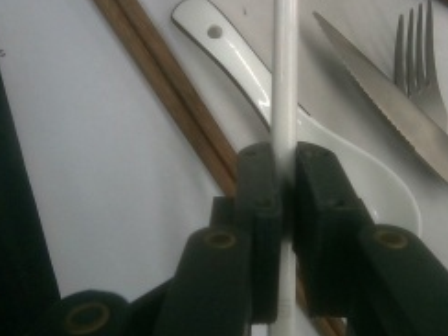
For this photo, is the surface at 96,195 or the white chopstick @ 283,37 closer to the camera? Use a full sentence.
Answer:
Weighing the surface at 96,195 against the white chopstick @ 283,37 for camera distance, the nearer is the white chopstick @ 283,37.
What is the distance between the white chopstick @ 283,37 and the surface at 403,164, measured point to point? Use a full sentence.
Answer:
The 3D distance between the white chopstick @ 283,37 and the surface at 403,164 comes to 11.4 cm.
Estimate how far the surface at 4,199 lies from the surface at 186,195 in the physical scene. Use a full sentence.
Answer:
The vector from the surface at 186,195 to the surface at 4,199 has a length of 9.0 cm.
Say how far the surface at 96,195 is from the surface at 340,74. Use a full sentence.
Answer:
The direct distance between the surface at 96,195 and the surface at 340,74 works out to 11.4 cm.
So how far away from us is the surface at 351,56 in this picture? Use a full sentence.
Answer:
By my estimate, the surface at 351,56 is 16.2 cm from the camera.
From this vantage point, how far off is the surface at 403,164? Use a full sentence.
Answer:
Looking through the camera, the surface at 403,164 is about 17.7 cm away.
how far away is the surface at 340,74 from the camera in this shot
Use a full sentence.
Answer:
The estimated depth of the surface at 340,74 from the camera is 17.3 cm.
Kindly provide the distance between the surface at 351,56 and the surface at 138,184. Use a full sentence.
Answer:
The surface at 138,184 lies at a distance from the surface at 351,56 of about 10.2 cm.
